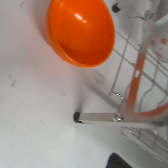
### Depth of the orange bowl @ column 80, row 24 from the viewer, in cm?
about 27.6 centimeters

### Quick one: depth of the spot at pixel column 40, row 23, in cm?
about 25.5 centimeters

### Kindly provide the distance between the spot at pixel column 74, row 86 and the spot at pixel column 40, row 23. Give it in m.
about 0.111 meters

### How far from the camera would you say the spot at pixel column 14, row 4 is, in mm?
about 228 millimeters

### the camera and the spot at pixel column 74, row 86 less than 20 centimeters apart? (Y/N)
N

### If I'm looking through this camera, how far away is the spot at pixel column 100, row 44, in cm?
about 27.3 centimeters

